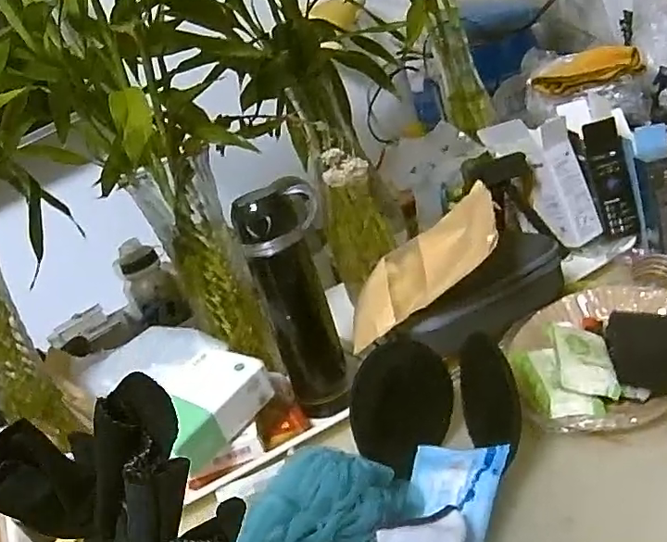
Between the spot at [302, 142] and the spot at [207, 501], the one that lies farther from the camera is the spot at [302, 142].
Between the spot at [18, 147] and the spot at [95, 276], the one that lies farther from the camera is the spot at [95, 276].
Between the spot at [426, 268] and the spot at [642, 39], the one that lies farther from the camera is the spot at [642, 39].
From the look of it, the spot at [559, 274] is 75.8 cm from the camera.
The distance from the spot at [302, 142] to the spot at [642, 39] is 62.5 cm.
Measured point to point, the spot at [559, 274] and the spot at [18, 147] are 60.8 cm apart.
